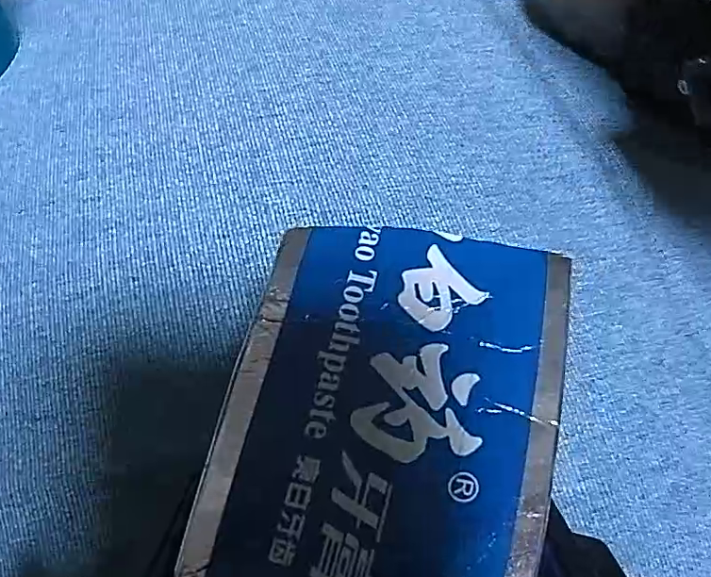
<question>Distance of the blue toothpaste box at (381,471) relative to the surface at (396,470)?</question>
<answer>0.002 metres</answer>
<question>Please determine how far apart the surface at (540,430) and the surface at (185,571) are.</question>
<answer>0.060 metres</answer>
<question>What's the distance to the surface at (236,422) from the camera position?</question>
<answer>0.090 metres</answer>
